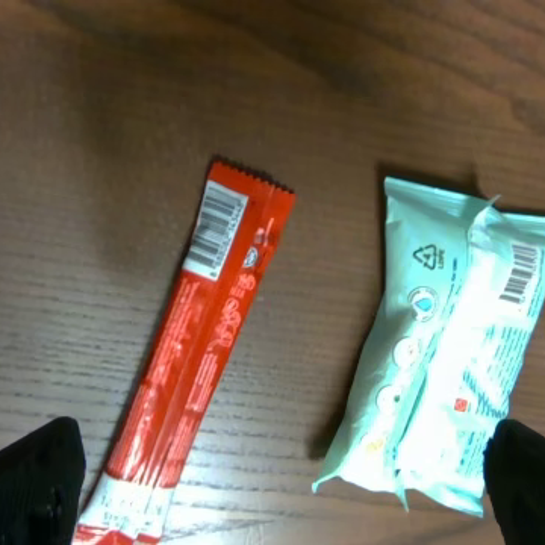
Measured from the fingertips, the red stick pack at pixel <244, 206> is 10.3 cm away.
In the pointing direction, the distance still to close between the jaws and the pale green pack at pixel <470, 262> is 9.5 cm.
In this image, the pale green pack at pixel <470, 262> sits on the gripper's right.
